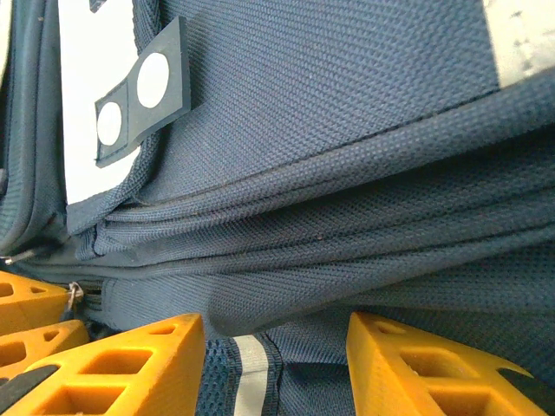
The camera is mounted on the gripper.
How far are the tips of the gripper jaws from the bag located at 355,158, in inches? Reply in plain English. The separation between the fingertips and the bag located at 355,158 measures 2.3 inches.
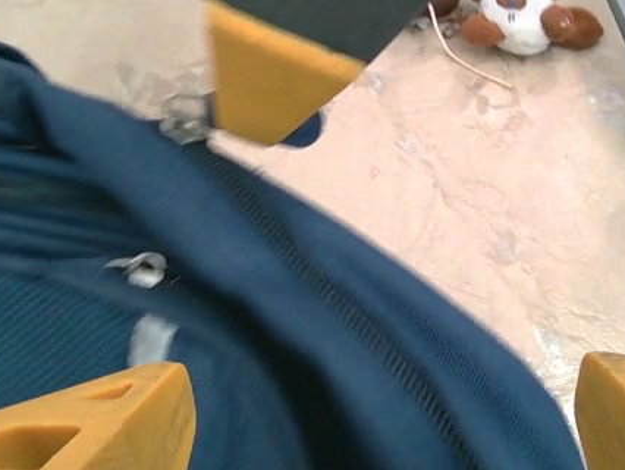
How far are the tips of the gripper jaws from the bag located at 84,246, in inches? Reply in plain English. The separation between the fingertips and the bag located at 84,246 measures 4.7 inches.
